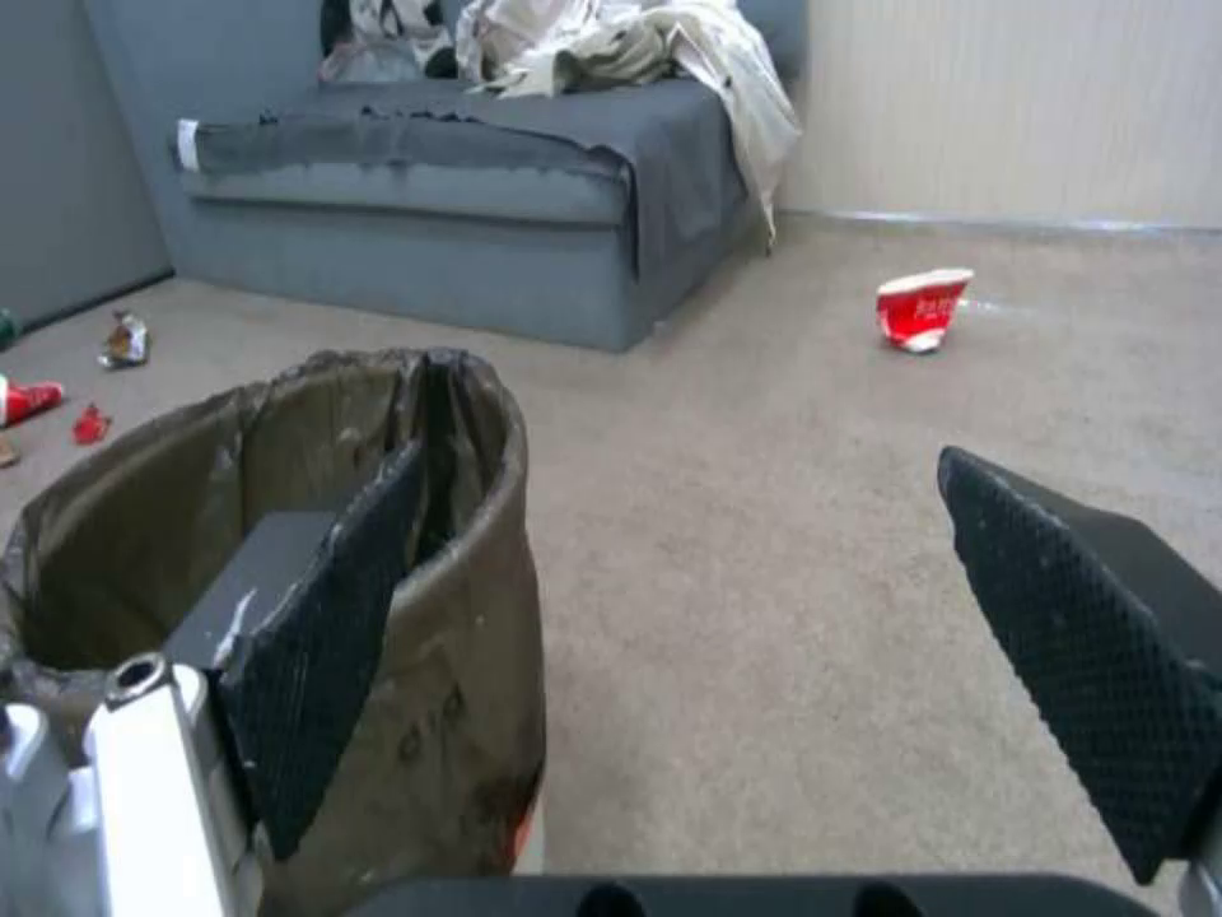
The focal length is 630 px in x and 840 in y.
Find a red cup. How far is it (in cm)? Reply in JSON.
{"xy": [918, 303], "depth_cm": 93.2}
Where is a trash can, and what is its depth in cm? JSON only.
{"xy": [121, 545], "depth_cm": 34.5}
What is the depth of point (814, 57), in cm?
139.3
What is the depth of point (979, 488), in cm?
11.0
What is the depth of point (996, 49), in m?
1.24
